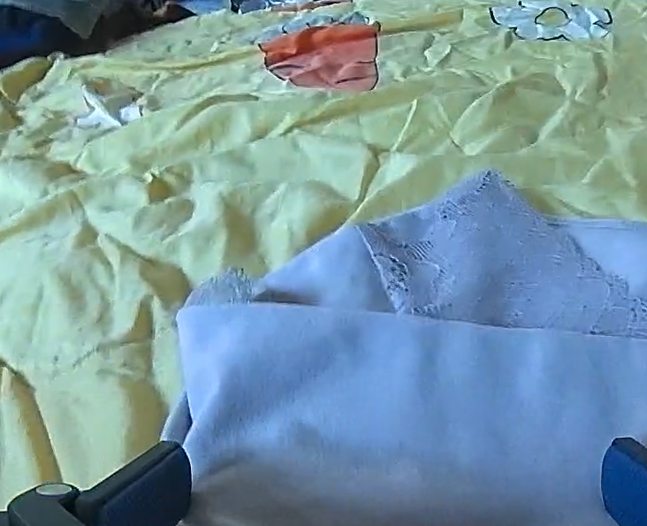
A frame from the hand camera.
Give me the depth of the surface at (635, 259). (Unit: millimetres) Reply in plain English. The surface at (635, 259) is at a depth of 212 millimetres.
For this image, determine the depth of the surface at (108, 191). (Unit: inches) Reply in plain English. From where the picture was taken, the surface at (108, 191) is about 12.0 inches away.
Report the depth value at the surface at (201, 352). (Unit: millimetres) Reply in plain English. Relative to the camera, the surface at (201, 352) sits at a depth of 182 millimetres.
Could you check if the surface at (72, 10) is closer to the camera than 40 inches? yes
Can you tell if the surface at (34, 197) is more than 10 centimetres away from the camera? yes
